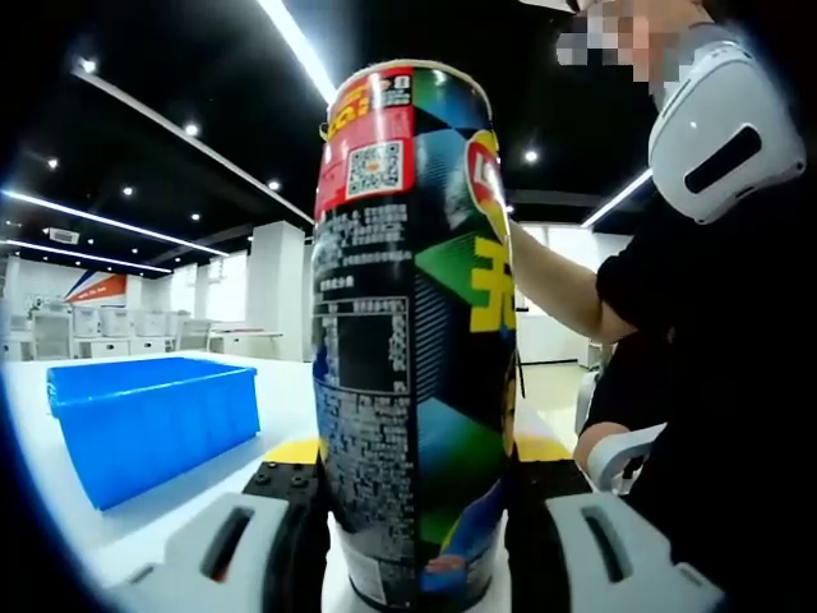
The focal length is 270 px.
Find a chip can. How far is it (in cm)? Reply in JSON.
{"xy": [411, 332], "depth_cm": 5.6}
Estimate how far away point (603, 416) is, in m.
0.418
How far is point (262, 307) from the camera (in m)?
3.728
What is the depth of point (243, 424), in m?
0.210
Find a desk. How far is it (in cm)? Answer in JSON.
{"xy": [287, 396], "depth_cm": 39.2}
